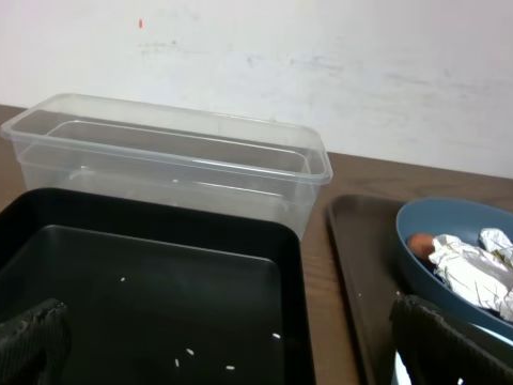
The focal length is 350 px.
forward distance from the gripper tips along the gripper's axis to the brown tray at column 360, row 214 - 325 millimeters
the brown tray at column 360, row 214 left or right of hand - right
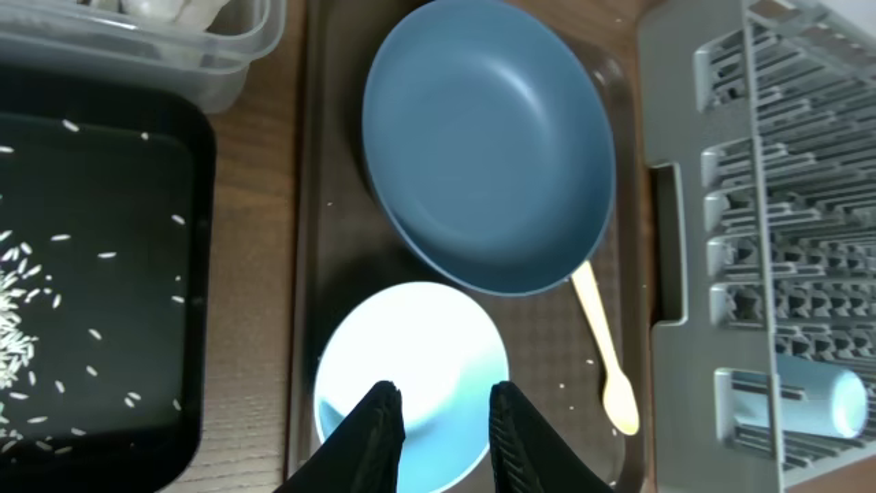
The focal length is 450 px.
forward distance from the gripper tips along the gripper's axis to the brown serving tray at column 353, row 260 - 183 millimeters
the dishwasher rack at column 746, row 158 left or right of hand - right
